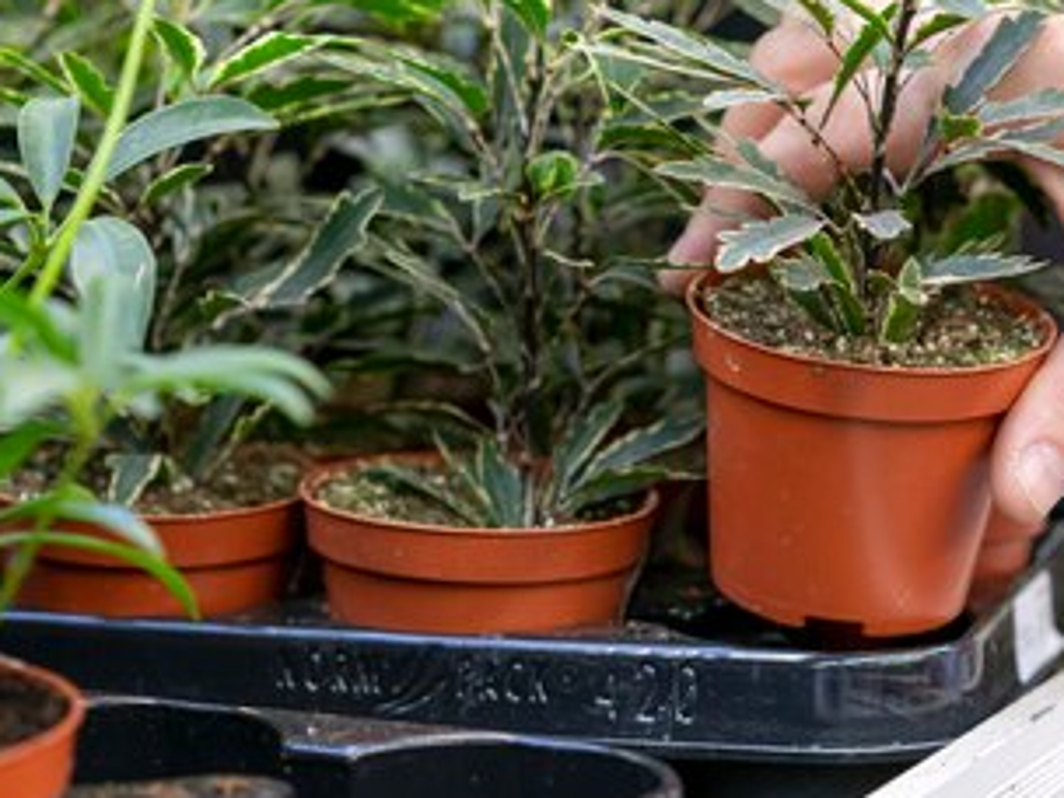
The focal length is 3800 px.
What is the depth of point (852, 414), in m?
0.862
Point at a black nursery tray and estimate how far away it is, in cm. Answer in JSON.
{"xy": [617, 684], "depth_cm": 88.7}
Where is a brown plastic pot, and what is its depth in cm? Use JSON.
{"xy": [848, 481], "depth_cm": 87.3}
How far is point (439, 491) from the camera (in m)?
0.923
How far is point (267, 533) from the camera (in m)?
0.927
